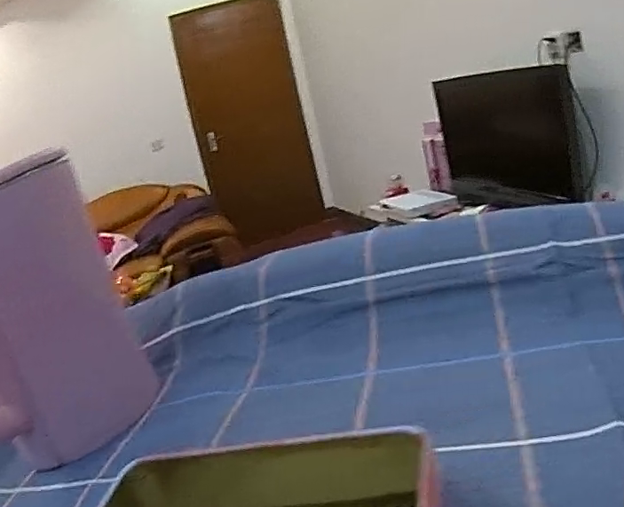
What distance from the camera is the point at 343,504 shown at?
22.1 cm

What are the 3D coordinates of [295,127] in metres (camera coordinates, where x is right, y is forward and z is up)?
(-0.171, 4.449, 1.051)

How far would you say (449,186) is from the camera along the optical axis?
2290 mm

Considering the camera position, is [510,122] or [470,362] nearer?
[470,362]

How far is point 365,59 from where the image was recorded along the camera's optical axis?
3139mm

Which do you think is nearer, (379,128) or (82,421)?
(82,421)

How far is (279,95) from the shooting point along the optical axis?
437.4 centimetres

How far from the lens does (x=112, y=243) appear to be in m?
3.377

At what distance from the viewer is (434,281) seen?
0.388 m

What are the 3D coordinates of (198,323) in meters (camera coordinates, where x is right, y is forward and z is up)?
(-0.099, 0.461, -0.056)

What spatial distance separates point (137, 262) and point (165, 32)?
200.3 cm

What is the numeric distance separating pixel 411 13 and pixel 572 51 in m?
1.117

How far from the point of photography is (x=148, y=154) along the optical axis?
412.8 centimetres

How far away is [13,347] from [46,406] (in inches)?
1.93

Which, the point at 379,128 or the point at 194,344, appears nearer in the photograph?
the point at 194,344

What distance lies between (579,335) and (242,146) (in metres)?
4.207

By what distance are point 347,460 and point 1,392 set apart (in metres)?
0.277

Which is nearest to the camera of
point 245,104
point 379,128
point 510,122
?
point 510,122

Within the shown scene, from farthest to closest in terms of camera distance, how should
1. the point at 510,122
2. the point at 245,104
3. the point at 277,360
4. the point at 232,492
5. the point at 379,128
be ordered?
the point at 245,104
the point at 379,128
the point at 510,122
the point at 277,360
the point at 232,492

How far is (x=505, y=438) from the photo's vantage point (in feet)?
0.802

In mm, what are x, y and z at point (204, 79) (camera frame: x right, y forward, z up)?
(-896, 4171, 1417)

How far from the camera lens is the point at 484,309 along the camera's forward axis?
0.362 metres

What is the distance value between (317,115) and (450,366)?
166.37 inches
